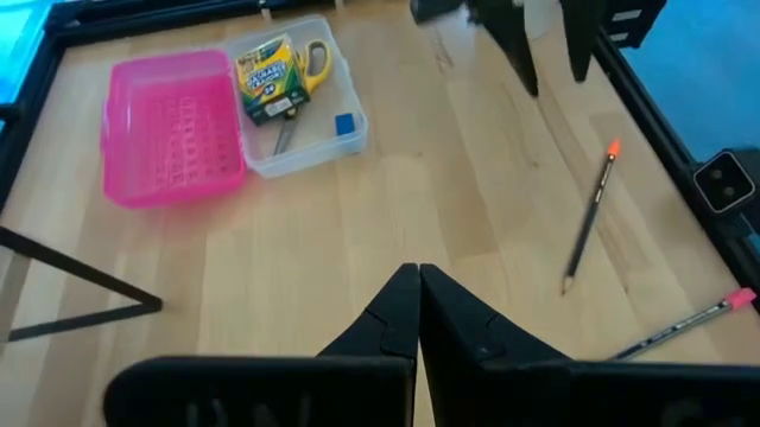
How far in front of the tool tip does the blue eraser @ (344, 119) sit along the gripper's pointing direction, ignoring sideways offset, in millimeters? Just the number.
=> 356
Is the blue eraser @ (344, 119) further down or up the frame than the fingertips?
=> up
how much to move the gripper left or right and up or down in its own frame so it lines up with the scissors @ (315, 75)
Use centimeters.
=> left by 9.9, up by 5.9
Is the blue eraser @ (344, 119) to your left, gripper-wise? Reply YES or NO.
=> YES
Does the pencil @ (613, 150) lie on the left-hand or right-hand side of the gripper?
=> right
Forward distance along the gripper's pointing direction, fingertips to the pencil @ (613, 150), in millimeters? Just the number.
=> 302
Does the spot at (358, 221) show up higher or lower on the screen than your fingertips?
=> higher
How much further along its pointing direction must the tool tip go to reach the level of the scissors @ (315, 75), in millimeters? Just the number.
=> 429
